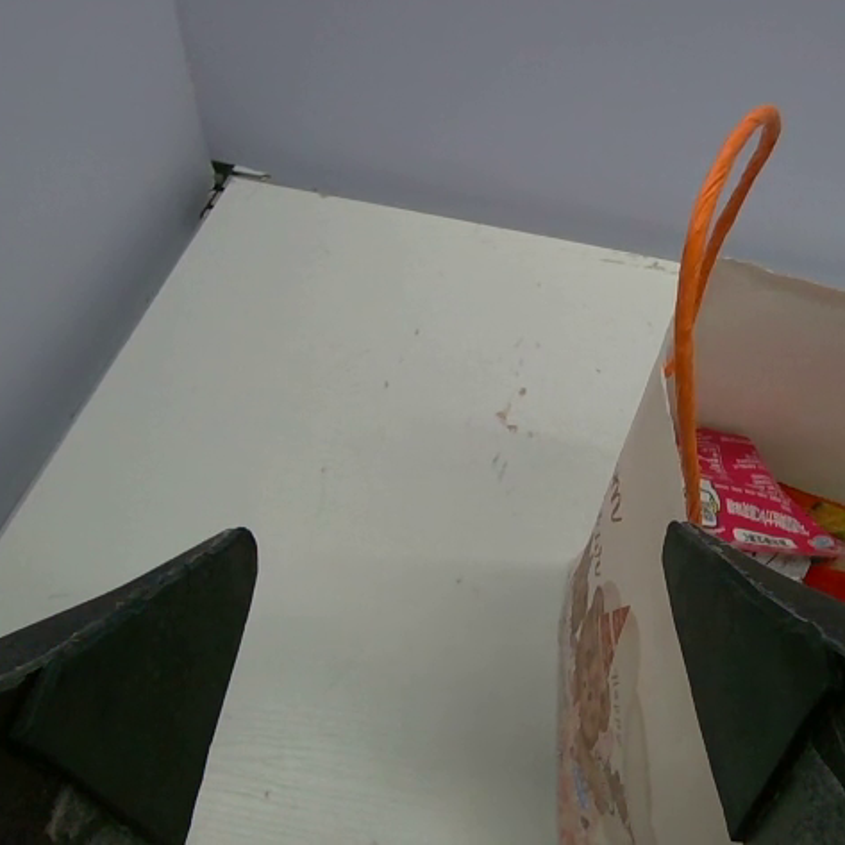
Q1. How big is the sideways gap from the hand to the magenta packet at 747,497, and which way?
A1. Right 4.8 in.

